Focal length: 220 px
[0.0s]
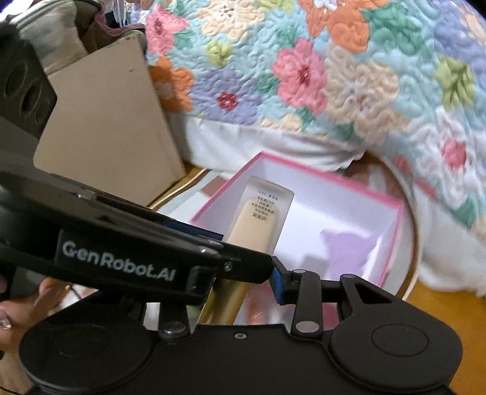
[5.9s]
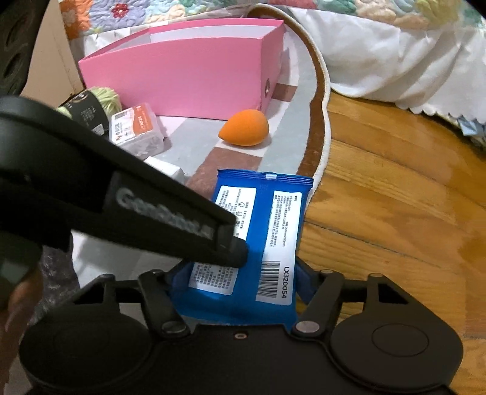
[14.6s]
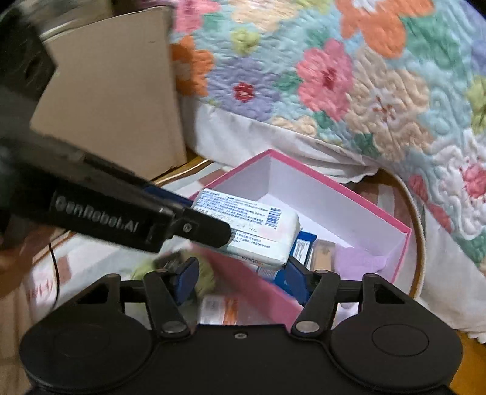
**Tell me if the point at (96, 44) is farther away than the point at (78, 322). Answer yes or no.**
Yes

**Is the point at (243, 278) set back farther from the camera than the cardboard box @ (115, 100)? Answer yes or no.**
No

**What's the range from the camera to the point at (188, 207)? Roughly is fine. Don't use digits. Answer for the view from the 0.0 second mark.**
Twenty inches

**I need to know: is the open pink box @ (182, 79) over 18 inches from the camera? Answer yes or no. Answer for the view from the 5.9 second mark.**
No

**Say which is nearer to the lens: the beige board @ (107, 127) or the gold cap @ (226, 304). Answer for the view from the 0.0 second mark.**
The gold cap

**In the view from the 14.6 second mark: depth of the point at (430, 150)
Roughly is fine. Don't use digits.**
Eight inches

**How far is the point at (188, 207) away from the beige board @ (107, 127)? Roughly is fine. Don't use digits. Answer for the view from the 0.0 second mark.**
Ten inches

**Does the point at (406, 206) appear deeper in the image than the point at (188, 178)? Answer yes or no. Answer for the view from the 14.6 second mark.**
No

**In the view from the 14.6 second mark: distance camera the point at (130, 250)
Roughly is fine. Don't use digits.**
Fifteen inches

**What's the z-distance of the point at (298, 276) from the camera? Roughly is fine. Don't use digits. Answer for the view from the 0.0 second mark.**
Four inches

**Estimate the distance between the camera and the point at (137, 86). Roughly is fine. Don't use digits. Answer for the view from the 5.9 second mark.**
Ten inches

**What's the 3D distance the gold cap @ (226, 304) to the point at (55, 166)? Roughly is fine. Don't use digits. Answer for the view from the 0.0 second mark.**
Seventeen inches

